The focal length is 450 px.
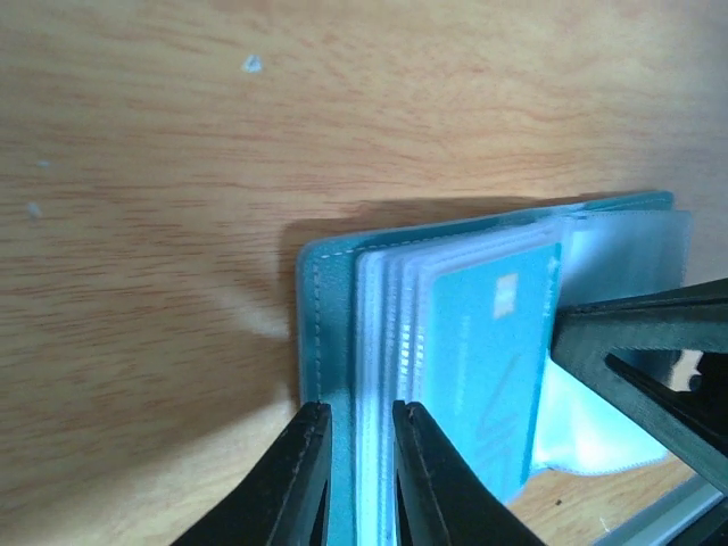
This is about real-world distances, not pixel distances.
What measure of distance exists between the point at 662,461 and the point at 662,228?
0.17m

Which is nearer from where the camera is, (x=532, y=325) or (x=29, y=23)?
(x=29, y=23)

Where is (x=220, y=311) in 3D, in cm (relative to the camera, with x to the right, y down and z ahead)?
(-2.9, 0.8, 9.1)

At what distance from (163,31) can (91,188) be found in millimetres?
28

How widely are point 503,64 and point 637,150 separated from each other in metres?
0.07

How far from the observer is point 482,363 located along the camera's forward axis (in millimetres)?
116

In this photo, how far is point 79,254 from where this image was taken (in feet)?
0.25

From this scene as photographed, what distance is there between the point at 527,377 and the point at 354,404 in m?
0.06

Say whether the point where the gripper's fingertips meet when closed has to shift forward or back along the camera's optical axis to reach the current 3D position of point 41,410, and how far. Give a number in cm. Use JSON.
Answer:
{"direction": "back", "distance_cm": 1.7}

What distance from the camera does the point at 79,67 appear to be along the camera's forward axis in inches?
2.68

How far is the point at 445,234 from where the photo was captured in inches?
4.46

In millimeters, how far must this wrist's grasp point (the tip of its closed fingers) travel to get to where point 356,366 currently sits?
13

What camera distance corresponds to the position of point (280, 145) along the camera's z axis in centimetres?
8.8

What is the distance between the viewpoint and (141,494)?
0.09 metres

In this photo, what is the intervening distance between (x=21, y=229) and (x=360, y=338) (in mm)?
65

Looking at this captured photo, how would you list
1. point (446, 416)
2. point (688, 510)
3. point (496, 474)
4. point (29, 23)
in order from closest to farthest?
point (29, 23), point (446, 416), point (496, 474), point (688, 510)

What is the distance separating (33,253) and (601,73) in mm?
151

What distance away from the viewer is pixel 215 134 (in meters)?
0.08

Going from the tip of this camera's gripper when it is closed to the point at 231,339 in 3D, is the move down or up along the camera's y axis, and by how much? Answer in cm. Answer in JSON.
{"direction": "up", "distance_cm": 1.9}

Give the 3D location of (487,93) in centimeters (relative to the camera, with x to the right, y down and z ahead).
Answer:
(3.2, -4.5, 11.2)

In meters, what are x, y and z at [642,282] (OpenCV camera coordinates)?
(0.104, 0.005, 0.162)

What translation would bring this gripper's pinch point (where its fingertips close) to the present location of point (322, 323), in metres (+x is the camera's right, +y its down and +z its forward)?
(-0.009, -0.022, 0.003)

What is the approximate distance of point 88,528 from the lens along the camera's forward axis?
0.09 metres

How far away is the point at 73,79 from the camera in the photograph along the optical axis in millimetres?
68

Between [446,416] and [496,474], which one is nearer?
[446,416]

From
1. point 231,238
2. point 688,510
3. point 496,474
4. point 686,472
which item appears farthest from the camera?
point 688,510

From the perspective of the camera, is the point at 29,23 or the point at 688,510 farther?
the point at 688,510
